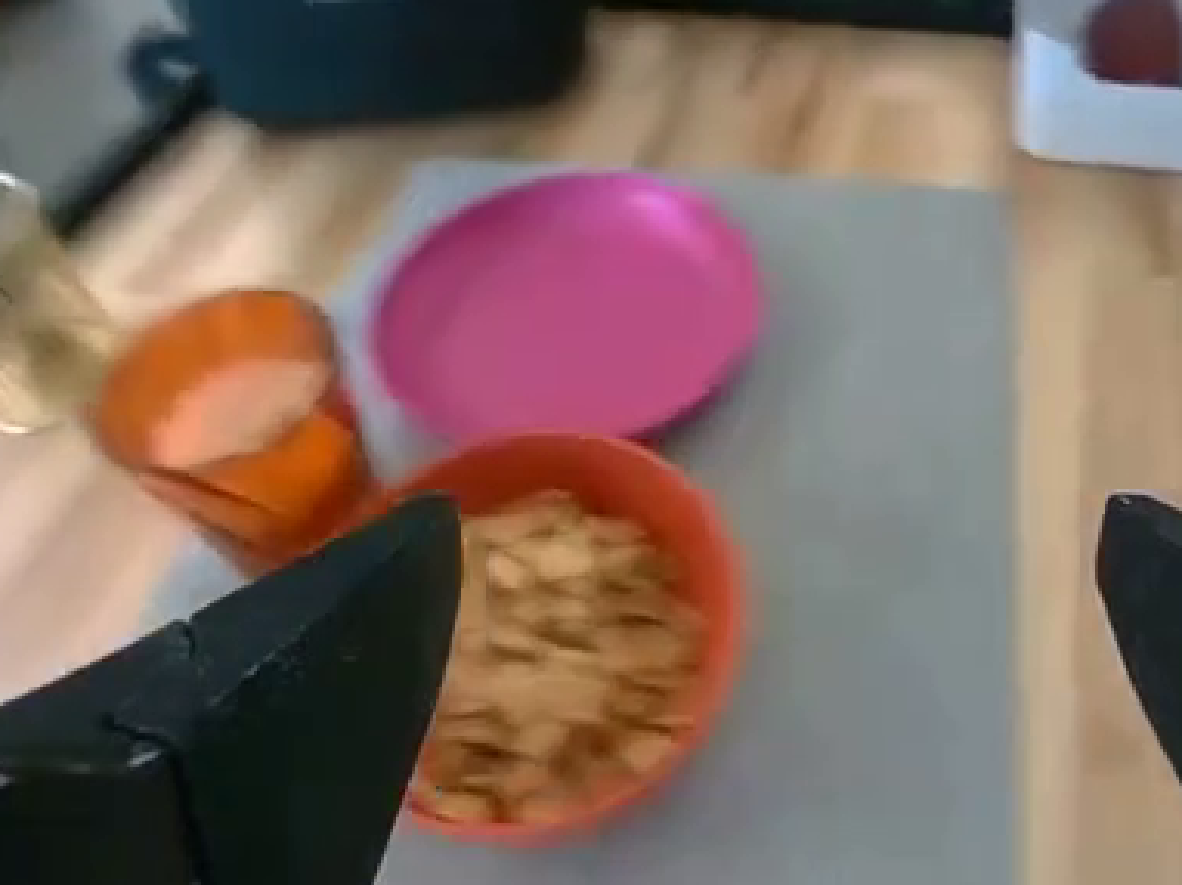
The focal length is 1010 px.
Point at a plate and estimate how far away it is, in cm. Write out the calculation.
Location: (570, 307)
Edge pixels: (375, 312), (761, 298)
Size in pixels = √((761 - 375)² + (312 - 298)²) = 386 px
Physical size ≈ 19.6 cm
Depth = focal length · physical size / size in pixels = 1010 · 19.6 / 386 = 51.3 cm
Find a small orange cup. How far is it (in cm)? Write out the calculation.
Location: (267, 481)
Edge pixels: (174, 506), (333, 328)
Size in pixels = √((333 - 174)² + (506 - 328)²) = 239 px
Physical size ≈ 8.4 cm
Depth = focal length · physical size / size in pixels = 1010 · 8.4 / 239 = 35.5 cm
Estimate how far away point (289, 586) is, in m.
0.081
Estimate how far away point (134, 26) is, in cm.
241.3
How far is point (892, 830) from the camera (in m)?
0.346
